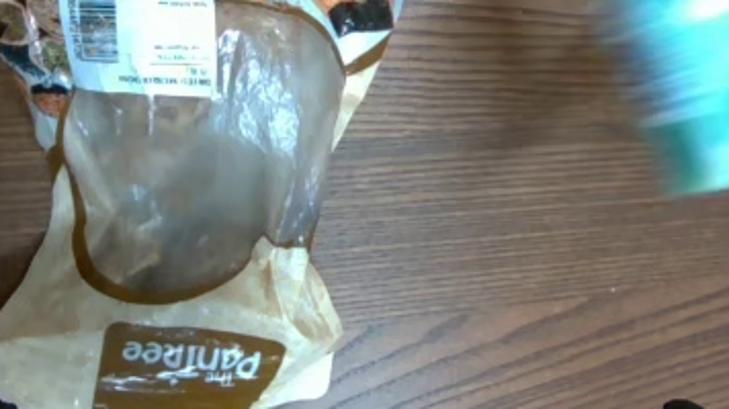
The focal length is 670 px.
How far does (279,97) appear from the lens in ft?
0.773

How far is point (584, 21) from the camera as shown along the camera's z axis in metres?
0.311

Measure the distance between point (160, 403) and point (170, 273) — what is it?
0.058 metres

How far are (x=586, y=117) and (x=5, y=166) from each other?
0.856 ft

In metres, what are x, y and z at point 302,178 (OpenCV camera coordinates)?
(-0.024, -0.010, 0.250)

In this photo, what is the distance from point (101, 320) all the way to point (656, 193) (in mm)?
273

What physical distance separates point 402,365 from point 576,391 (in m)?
0.105

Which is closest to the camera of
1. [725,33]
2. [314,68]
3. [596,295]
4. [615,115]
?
[725,33]

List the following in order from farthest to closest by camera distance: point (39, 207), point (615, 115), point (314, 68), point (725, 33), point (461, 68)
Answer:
point (615, 115), point (461, 68), point (39, 207), point (314, 68), point (725, 33)

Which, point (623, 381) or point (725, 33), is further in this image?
point (623, 381)

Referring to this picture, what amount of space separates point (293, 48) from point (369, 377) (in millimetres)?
174

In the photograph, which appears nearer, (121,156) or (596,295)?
(121,156)

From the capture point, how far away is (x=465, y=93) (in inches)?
11.99

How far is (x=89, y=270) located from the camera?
249mm

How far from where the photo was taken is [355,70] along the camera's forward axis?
10.08 inches

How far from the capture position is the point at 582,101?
322 mm

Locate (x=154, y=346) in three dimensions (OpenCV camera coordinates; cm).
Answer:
(-8.0, 5.4, 25.0)

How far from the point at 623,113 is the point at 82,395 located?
0.275 meters

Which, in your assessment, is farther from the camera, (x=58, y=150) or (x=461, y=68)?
(x=461, y=68)

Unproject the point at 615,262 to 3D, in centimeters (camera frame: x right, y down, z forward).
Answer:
(13.0, 3.0, 35.2)

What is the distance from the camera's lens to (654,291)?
36.5 cm

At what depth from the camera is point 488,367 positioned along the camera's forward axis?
34.9 centimetres

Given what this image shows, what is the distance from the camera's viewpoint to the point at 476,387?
1.150ft
